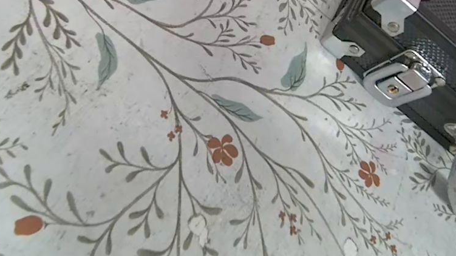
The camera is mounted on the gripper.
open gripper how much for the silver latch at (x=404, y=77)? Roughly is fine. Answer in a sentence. The physical width of the silver latch at (x=404, y=77) comes out to 4 centimetres.
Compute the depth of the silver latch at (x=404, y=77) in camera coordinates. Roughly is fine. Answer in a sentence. The camera sees the silver latch at (x=404, y=77) at a depth of 22 centimetres.
